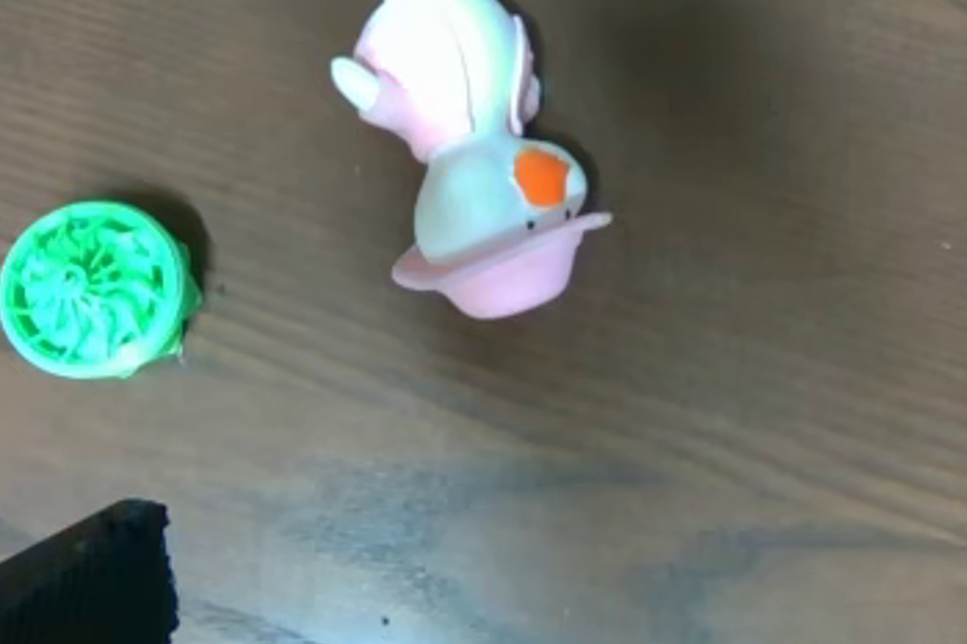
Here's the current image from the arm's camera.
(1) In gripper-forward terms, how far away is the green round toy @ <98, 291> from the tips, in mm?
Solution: 153
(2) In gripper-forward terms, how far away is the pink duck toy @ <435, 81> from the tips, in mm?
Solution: 182
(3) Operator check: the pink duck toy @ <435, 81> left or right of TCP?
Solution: left
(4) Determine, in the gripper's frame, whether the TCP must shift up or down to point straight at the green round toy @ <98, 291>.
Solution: down
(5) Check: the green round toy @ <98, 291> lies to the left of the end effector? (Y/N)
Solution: Y
